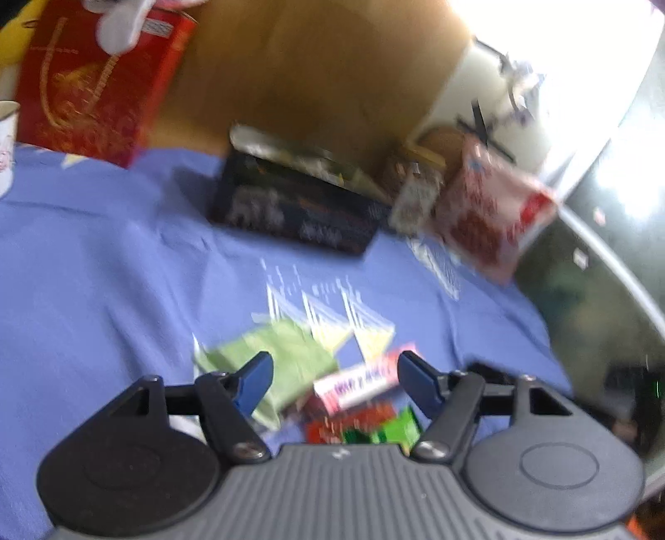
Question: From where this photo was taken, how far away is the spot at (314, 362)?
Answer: about 21.7 cm

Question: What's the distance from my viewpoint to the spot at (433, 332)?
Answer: about 33.6 cm

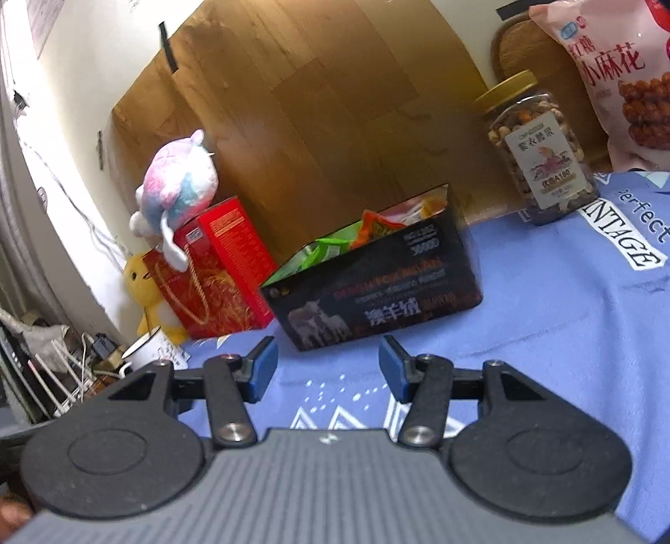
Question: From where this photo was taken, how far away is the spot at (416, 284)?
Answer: about 24.5 cm

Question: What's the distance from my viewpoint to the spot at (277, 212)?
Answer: about 51.1 cm

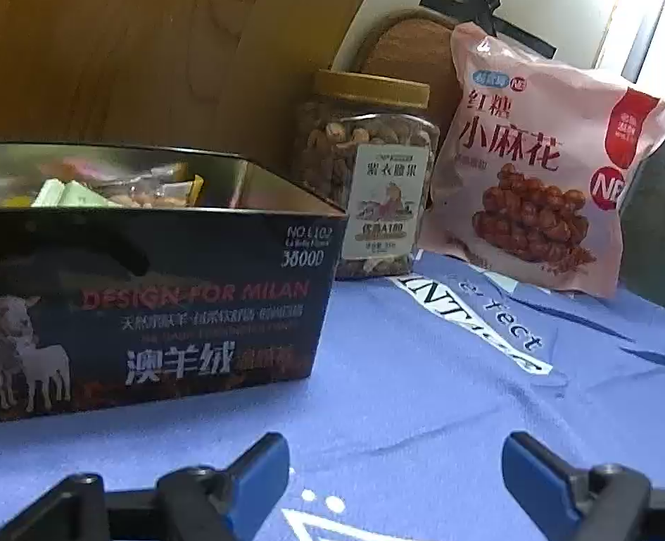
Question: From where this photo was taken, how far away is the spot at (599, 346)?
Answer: about 37.7 cm

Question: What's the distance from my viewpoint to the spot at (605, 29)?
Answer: about 60.5 cm

